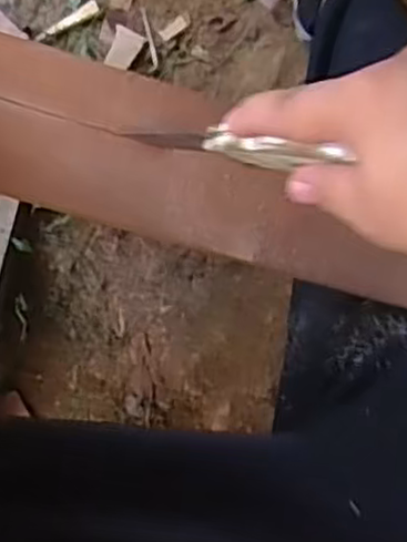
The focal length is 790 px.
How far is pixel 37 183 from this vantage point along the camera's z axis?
1.611 feet

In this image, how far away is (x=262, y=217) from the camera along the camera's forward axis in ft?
1.658

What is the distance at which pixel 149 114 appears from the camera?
0.506 meters

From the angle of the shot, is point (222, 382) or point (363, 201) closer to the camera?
point (363, 201)

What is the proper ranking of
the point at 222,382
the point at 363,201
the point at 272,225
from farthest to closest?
the point at 222,382
the point at 272,225
the point at 363,201

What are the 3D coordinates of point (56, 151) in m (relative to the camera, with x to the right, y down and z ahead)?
(-0.090, -0.072, 0.494)

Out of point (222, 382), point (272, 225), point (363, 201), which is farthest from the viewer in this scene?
point (222, 382)

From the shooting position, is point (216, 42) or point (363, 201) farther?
point (216, 42)

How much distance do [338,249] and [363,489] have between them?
15.2cm

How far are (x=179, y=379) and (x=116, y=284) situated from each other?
0.147m

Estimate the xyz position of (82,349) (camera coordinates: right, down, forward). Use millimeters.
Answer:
(-157, 103, 1014)

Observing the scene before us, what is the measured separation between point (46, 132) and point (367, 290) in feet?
0.740

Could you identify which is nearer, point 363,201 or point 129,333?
point 363,201

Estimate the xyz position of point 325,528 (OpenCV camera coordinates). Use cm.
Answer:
(7.1, 14.8, 44.0)

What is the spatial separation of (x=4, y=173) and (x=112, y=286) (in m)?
0.536

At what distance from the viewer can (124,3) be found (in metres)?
1.048

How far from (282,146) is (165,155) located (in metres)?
0.153

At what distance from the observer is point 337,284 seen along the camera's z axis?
1.682 ft

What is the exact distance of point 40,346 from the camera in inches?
40.10

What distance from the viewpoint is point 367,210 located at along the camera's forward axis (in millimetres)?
304

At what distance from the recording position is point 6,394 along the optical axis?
3.310 ft

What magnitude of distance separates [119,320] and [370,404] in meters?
0.571

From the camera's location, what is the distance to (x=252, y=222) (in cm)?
50.6
